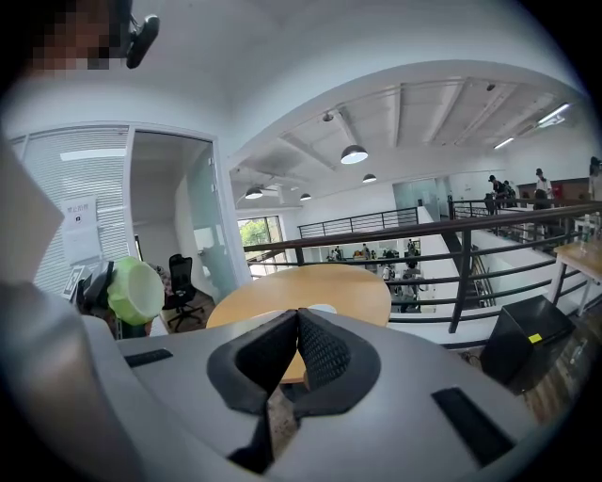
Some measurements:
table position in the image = (281, 292)
